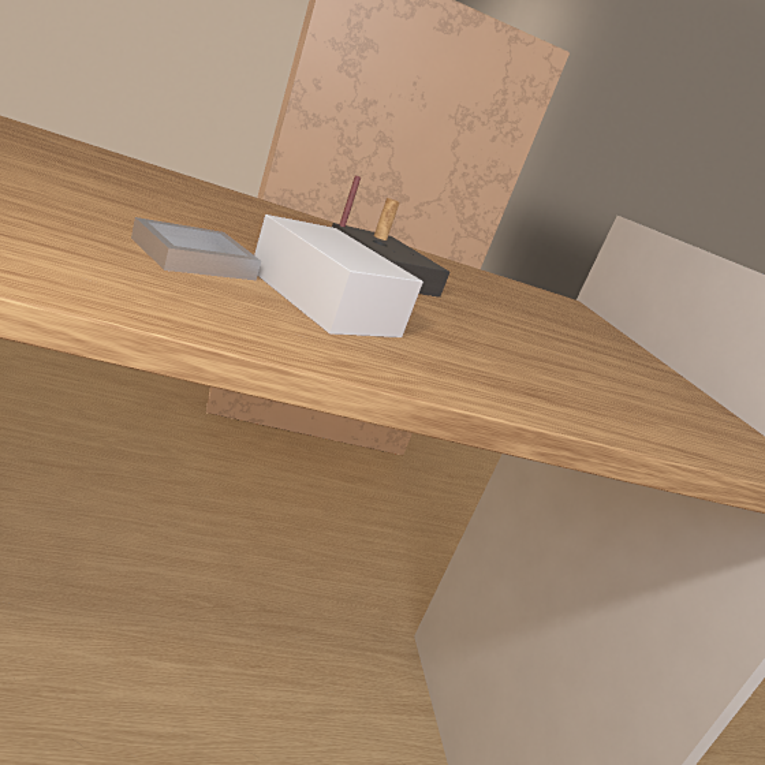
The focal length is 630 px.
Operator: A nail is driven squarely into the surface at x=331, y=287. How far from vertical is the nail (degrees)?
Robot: 90
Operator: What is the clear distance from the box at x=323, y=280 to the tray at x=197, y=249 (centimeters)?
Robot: 1
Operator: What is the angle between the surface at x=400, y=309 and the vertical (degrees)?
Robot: 0
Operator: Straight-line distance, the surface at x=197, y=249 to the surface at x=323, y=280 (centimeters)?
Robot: 12
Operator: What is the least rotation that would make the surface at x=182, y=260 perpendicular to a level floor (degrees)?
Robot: 0
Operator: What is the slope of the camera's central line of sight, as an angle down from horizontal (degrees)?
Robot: 21
